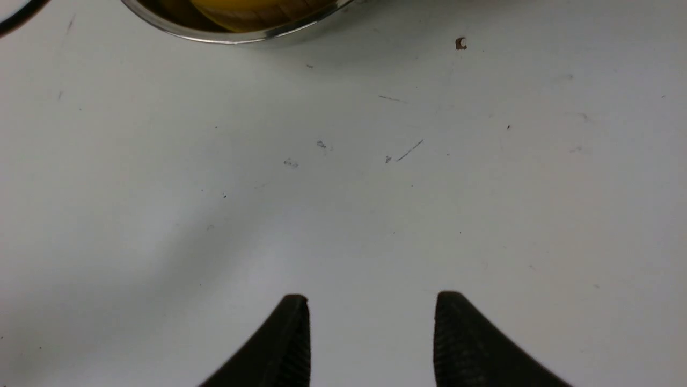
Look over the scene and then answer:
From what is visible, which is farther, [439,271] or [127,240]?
[127,240]

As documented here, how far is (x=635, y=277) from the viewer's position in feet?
1.023

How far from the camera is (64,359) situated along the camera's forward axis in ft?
1.353

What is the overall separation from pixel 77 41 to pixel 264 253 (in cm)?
28.3

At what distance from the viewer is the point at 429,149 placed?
0.359m

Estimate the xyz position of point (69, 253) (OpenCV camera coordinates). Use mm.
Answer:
(-248, 45, 427)

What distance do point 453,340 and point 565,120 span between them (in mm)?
285

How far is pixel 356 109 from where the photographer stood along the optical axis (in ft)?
1.243

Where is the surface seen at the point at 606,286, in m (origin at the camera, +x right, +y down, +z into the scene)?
(0.163, 0.054, 0.315)

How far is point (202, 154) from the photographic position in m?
0.408

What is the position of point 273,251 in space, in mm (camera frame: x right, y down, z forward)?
(-62, 38, 378)

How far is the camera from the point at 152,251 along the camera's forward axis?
0.406 metres

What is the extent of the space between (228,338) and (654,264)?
0.302m

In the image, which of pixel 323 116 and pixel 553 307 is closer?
pixel 553 307

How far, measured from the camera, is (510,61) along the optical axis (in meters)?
0.354

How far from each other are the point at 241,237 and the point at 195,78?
0.147 meters

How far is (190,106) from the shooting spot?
418 millimetres

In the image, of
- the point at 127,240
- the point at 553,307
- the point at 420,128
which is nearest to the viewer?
the point at 553,307

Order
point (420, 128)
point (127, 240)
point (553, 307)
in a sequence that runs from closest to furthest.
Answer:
point (553, 307), point (420, 128), point (127, 240)

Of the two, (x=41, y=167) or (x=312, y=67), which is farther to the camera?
(x=41, y=167)

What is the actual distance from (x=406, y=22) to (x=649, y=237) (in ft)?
0.755

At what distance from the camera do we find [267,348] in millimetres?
89

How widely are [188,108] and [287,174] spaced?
11.2cm
